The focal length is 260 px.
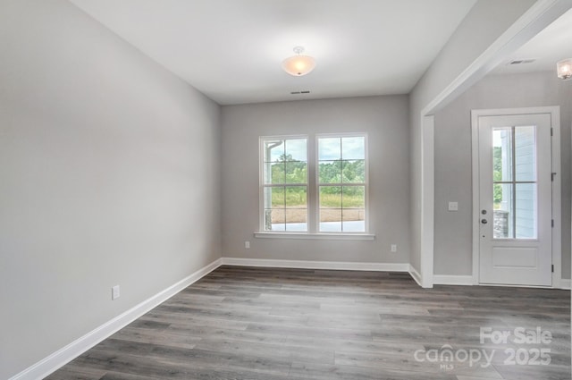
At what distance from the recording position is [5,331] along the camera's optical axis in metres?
1.65

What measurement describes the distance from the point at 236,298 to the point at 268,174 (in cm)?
219

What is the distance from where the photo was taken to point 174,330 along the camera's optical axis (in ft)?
8.10

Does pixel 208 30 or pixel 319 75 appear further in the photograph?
pixel 319 75

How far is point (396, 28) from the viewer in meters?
2.43

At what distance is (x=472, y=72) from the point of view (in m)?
2.13

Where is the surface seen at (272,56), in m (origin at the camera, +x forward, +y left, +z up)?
(2.96, 0.16, 1.52)

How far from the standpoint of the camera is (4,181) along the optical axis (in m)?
1.65

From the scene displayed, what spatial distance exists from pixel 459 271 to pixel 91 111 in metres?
4.64

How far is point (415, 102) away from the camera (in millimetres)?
3809

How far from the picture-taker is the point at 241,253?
464 centimetres

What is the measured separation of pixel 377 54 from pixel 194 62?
6.98 ft

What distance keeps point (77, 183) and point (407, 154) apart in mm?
4218

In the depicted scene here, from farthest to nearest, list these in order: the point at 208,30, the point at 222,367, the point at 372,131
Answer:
1. the point at 372,131
2. the point at 208,30
3. the point at 222,367

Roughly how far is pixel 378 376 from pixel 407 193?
2.97 meters

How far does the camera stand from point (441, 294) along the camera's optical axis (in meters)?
3.22

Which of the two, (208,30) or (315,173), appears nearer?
(208,30)

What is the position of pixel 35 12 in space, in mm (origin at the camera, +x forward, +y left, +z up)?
(1825, 1766, 1246)

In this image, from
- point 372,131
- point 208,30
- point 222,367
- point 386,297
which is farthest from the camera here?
point 372,131

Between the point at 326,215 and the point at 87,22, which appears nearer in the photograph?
the point at 87,22

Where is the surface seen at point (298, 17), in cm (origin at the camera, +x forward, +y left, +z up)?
(228, -11, 152)

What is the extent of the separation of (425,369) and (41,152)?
3186 millimetres

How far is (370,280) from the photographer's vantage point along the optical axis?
376cm
